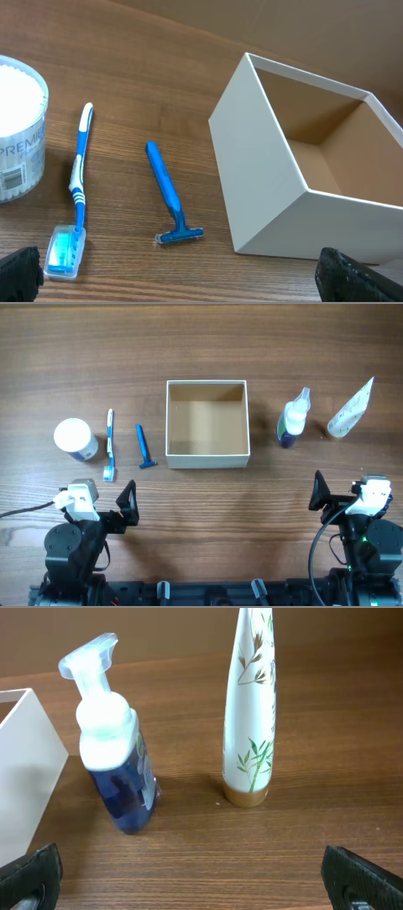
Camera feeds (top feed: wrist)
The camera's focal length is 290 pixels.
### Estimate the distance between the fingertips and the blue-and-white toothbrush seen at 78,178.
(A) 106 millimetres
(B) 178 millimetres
B

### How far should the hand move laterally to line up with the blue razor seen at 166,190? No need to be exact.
left: 12 millimetres

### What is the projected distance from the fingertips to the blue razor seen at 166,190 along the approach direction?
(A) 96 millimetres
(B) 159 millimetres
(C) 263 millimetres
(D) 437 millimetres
B

